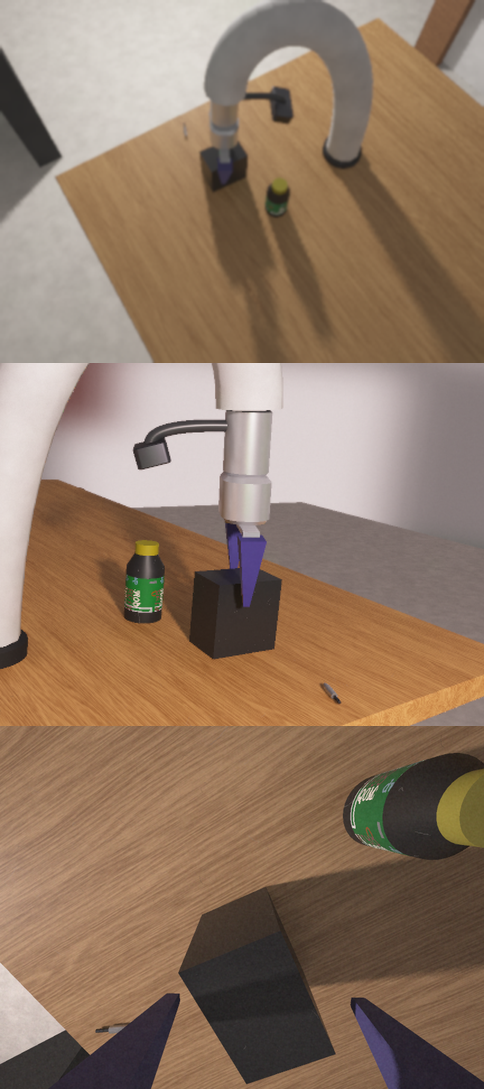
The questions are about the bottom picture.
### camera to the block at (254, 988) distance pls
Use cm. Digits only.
14.3

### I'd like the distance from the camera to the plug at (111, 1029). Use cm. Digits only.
25.3

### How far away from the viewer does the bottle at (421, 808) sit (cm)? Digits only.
12.1

